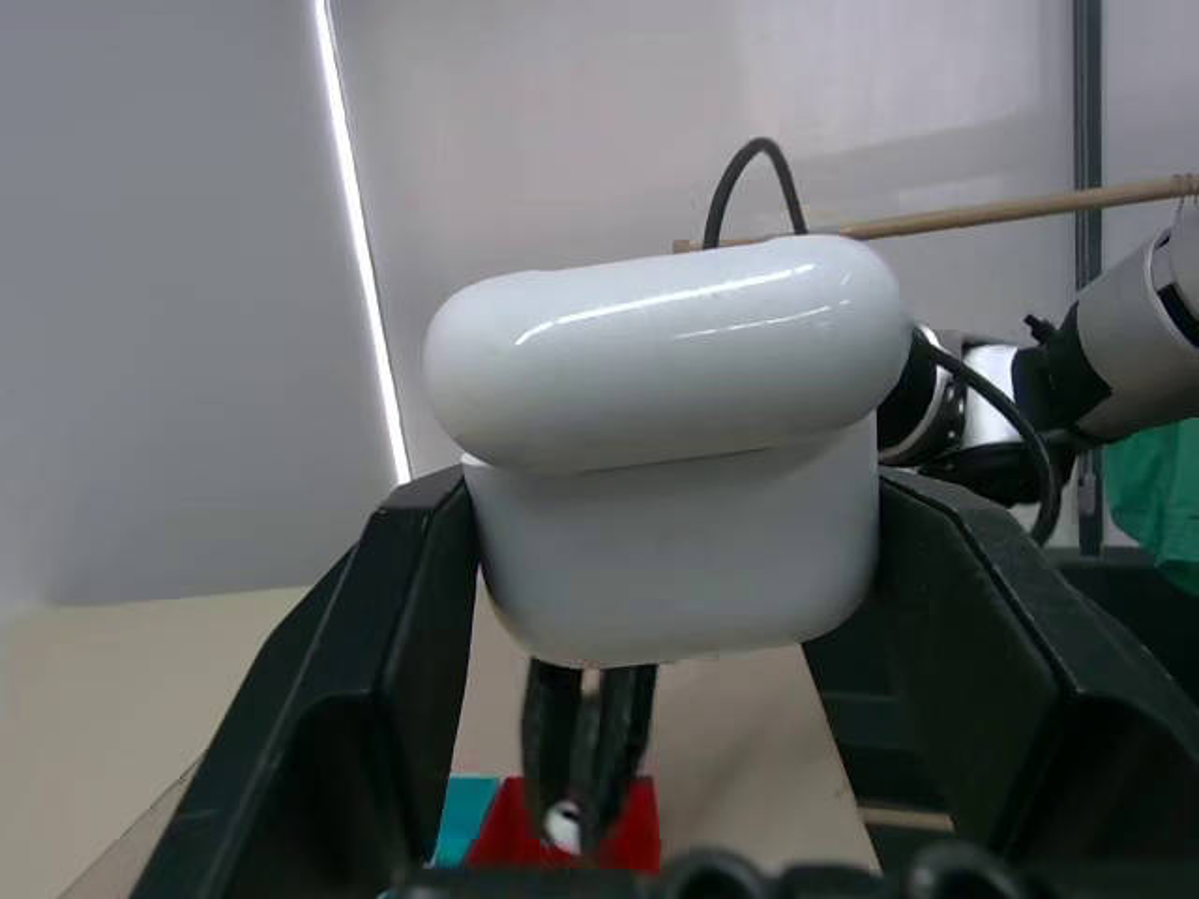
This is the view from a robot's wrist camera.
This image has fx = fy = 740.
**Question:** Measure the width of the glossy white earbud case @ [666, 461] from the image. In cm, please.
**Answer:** 4.9 cm

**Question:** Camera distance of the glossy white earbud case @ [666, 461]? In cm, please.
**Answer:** 8.6 cm

